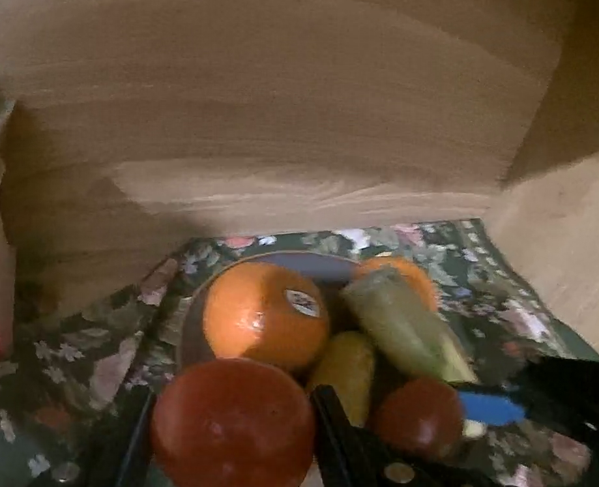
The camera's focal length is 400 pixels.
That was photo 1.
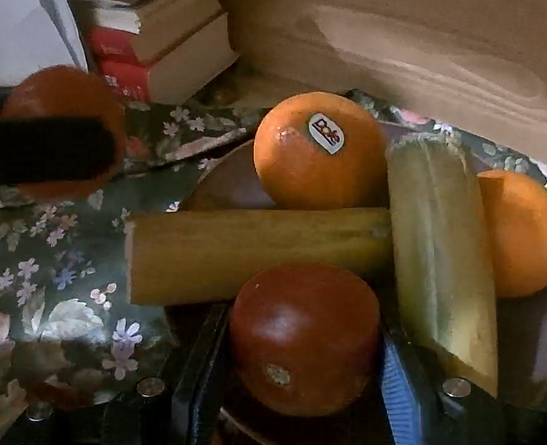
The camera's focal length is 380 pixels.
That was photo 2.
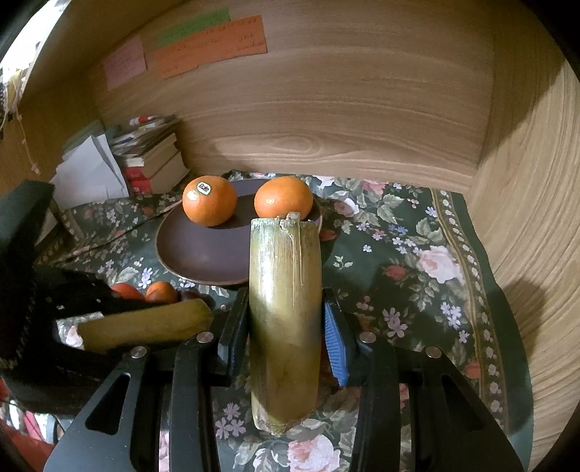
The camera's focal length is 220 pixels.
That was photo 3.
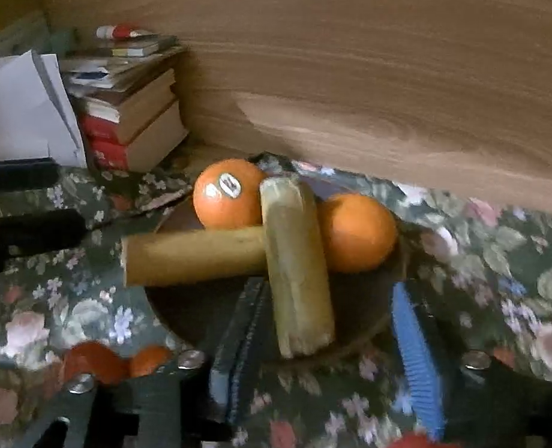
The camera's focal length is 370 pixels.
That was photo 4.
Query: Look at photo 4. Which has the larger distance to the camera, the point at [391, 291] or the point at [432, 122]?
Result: the point at [432, 122]
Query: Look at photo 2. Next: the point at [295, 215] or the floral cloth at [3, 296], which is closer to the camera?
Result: the point at [295, 215]
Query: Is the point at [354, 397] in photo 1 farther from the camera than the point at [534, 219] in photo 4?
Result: no
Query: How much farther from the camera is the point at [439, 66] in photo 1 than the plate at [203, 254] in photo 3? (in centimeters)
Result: 7.4 cm
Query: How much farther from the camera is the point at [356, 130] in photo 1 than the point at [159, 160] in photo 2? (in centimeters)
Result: 8.6 cm
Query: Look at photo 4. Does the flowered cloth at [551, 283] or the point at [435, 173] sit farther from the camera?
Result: the point at [435, 173]
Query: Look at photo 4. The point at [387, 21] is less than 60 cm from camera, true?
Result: yes
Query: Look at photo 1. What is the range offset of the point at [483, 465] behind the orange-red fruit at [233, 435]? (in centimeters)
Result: 12.7 cm
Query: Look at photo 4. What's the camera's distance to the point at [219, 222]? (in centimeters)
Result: 26.9 cm
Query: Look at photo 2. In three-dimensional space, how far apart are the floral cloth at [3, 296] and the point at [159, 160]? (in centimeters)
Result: 13.0 cm
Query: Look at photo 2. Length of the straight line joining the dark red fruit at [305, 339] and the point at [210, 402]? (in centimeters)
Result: 2.9 cm
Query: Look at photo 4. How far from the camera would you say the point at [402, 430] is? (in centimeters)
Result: 18.7 cm
